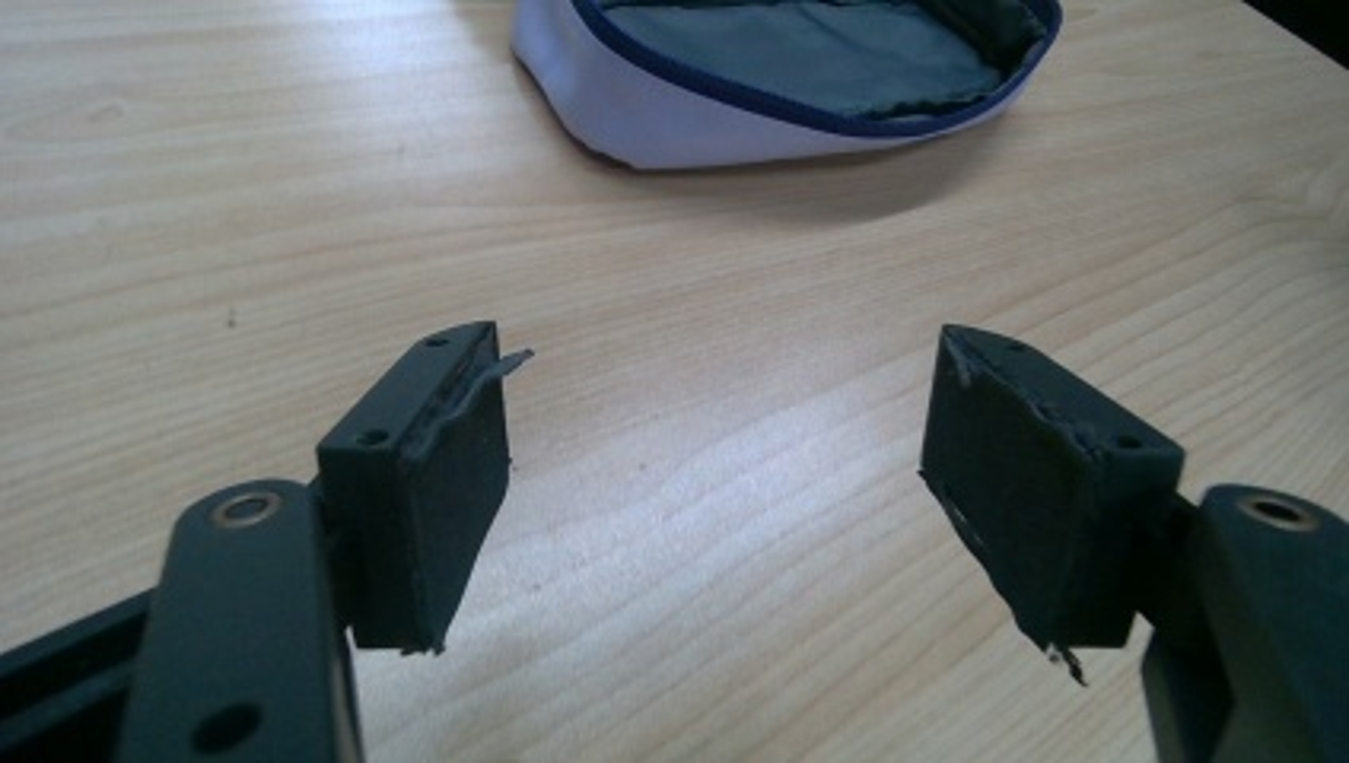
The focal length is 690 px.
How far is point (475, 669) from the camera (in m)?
0.14
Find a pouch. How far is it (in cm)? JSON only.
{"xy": [695, 84], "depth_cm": 20.3}
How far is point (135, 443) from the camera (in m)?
0.15
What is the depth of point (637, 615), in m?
0.15
